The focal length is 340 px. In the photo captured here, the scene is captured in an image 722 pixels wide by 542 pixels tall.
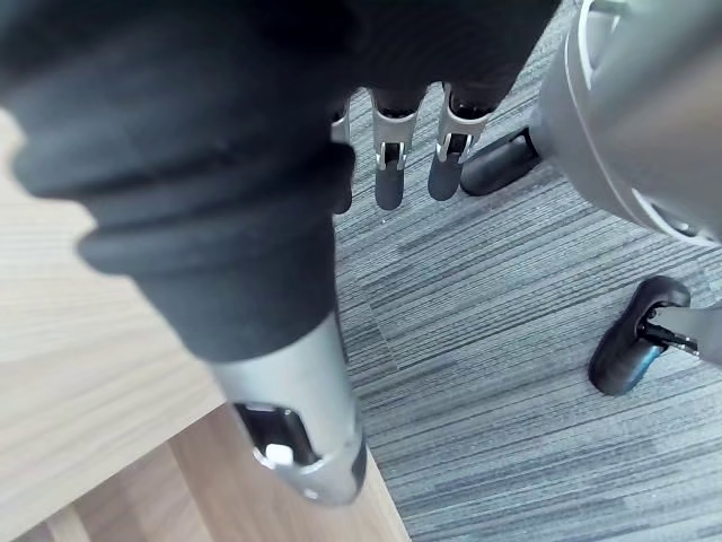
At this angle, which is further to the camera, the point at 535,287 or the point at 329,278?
the point at 535,287

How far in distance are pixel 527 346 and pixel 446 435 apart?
8.18 inches

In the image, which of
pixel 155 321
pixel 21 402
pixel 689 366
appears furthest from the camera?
pixel 689 366

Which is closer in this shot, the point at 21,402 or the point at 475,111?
the point at 475,111

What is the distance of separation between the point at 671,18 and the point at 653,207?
112mm

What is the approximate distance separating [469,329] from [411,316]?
99mm

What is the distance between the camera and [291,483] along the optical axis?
77mm

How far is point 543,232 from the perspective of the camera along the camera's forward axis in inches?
20.94

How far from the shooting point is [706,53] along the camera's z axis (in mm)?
118

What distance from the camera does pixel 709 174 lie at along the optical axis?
0.140 metres

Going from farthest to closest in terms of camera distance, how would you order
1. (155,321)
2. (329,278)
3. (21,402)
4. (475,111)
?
1. (155,321)
2. (21,402)
3. (475,111)
4. (329,278)

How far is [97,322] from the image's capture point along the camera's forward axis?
10.76 inches

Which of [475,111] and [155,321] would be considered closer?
[475,111]

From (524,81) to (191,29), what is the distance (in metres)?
0.624

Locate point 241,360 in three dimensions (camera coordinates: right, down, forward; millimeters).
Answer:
(-19, 14, 59)

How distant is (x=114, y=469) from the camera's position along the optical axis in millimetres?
237

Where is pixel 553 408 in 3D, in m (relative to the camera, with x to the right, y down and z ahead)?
(0.323, 0.203, 0.545)

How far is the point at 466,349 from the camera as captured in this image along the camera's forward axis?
0.576 meters

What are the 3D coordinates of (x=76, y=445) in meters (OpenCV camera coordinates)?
(-0.186, 0.110, 0.225)

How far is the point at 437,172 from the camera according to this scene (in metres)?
0.190

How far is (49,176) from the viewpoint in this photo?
0.046 m

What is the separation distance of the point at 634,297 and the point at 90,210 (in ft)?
2.071

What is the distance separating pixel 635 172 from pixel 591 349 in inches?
17.28
